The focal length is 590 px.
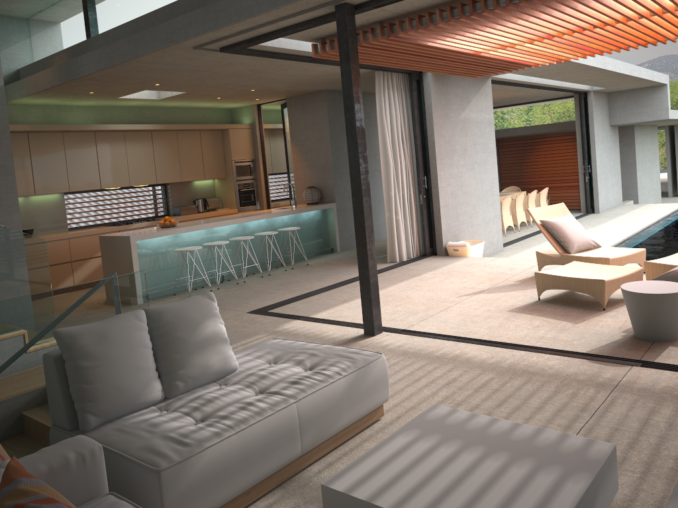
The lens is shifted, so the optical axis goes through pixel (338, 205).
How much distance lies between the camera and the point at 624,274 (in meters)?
5.65

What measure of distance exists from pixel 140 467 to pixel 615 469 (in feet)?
6.53

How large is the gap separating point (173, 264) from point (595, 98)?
1237 centimetres

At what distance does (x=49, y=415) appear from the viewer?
3350mm

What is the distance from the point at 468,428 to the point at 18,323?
247 cm

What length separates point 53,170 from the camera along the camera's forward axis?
904cm

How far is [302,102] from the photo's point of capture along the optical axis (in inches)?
430

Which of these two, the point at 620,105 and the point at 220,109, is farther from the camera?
the point at 620,105

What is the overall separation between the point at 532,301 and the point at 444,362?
200cm

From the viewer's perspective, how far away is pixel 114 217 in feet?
34.0

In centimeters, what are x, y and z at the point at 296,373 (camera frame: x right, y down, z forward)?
(-24, 96, 333)

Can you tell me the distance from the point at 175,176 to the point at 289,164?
241 centimetres

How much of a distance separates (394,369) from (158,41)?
417 cm

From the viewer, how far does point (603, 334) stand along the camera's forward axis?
4790mm

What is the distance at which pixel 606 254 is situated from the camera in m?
6.75

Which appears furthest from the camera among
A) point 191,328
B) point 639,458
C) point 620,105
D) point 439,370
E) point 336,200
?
point 620,105

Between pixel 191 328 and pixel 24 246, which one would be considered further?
pixel 24 246

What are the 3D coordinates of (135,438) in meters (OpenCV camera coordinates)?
(-0.91, 1.05, 2.63)

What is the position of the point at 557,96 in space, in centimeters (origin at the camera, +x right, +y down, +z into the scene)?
(612, -303, 1640)

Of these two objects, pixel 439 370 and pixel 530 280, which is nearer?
pixel 439 370

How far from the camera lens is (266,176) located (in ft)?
39.2

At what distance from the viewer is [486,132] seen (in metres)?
10.6

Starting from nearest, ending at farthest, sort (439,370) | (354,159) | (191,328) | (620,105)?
(191,328)
(439,370)
(354,159)
(620,105)
